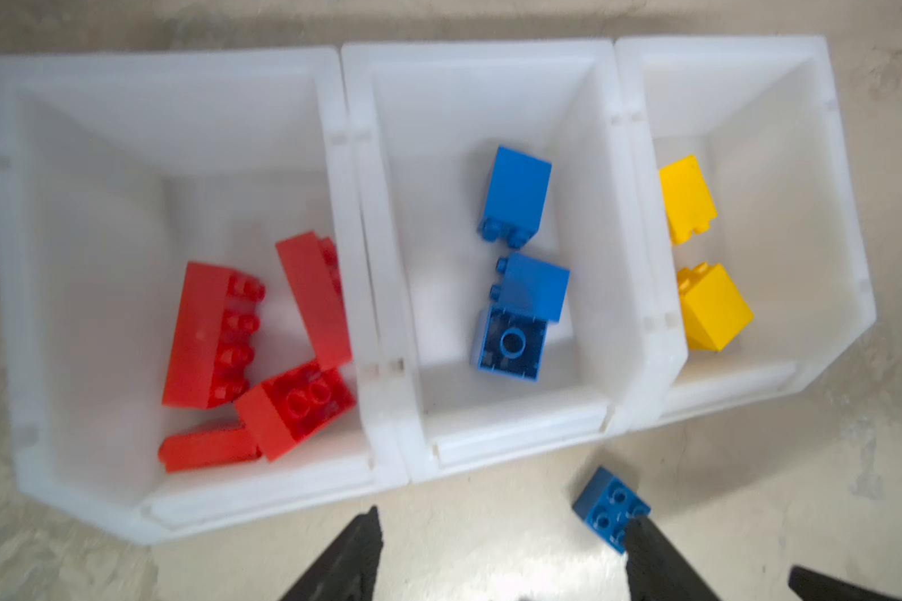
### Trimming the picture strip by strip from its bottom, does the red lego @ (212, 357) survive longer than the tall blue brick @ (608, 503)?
yes

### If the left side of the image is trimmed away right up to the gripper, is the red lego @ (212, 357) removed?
yes

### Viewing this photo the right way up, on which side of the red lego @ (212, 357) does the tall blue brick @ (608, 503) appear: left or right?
right

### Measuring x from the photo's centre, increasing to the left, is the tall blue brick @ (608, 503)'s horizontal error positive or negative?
negative

